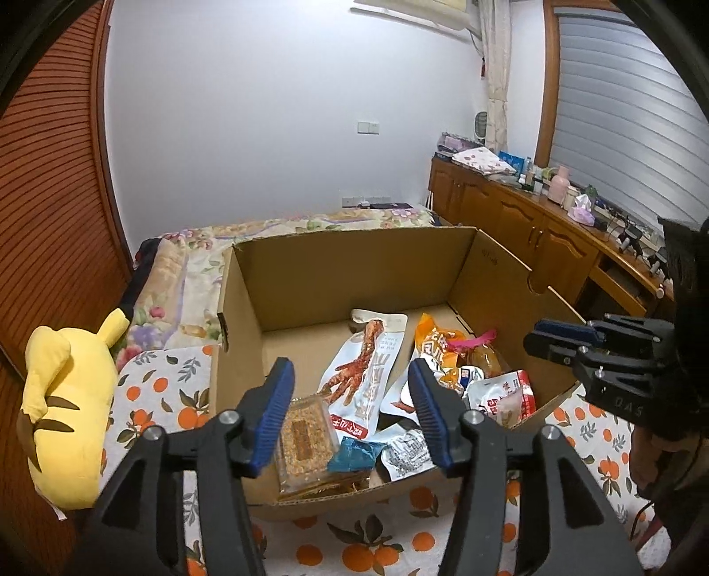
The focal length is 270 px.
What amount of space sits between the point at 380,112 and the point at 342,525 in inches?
85.69

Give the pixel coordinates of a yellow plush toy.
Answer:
[67,411]

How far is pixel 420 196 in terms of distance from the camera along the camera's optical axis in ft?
7.371

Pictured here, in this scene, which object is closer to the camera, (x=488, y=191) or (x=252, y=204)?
(x=488, y=191)

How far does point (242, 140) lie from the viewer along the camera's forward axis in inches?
60.27

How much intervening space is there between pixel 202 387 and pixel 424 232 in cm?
31.2

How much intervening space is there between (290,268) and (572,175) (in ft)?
6.365

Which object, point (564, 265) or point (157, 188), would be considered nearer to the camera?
point (564, 265)

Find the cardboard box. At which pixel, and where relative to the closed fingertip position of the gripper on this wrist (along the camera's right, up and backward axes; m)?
(354, 270), offset (0.003, 0.062, -0.185)

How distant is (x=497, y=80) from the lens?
1326 millimetres

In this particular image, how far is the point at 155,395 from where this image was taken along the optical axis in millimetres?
233

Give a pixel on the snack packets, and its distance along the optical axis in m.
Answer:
(367,380), 0.260 m

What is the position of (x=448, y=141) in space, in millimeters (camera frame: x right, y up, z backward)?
(758, 1207, -1822)

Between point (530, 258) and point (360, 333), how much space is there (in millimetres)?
1438

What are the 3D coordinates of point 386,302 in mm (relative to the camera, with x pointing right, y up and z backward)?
(45, -12, -359)

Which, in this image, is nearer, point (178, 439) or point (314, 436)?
point (178, 439)

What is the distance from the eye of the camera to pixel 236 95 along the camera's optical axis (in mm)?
1317

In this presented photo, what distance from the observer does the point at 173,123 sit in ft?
4.128

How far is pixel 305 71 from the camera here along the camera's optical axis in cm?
135.5

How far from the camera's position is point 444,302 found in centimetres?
39.5
